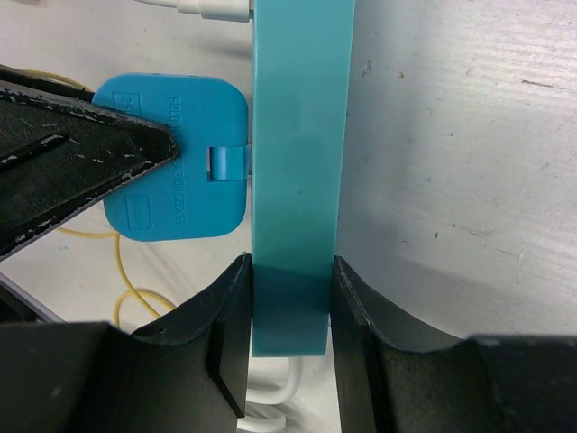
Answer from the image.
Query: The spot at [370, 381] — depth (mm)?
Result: Depth: 65 millimeters.
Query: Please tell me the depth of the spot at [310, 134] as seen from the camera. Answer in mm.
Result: About 118 millimeters from the camera.
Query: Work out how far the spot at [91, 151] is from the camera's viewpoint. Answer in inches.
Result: Depth: 4.6 inches.
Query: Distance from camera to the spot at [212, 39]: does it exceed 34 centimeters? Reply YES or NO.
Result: NO.
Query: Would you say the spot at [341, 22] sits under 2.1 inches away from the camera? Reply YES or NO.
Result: NO.
